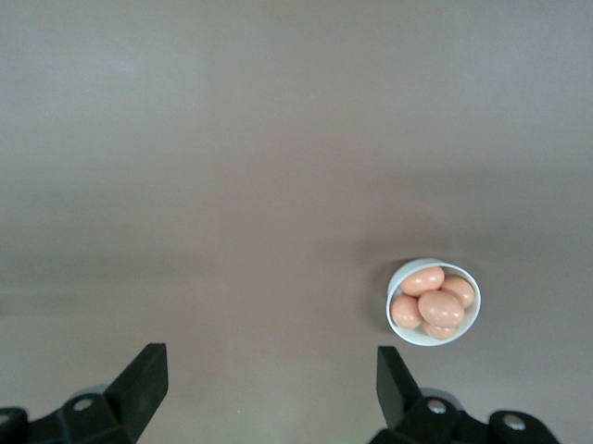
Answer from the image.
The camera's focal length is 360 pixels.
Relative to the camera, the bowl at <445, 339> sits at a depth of 465 millimeters.
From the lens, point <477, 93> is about 421 millimeters away.
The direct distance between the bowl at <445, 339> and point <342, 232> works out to 193 millimeters.
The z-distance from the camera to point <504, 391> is 551 millimeters.
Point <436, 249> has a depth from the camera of 482 millimeters.
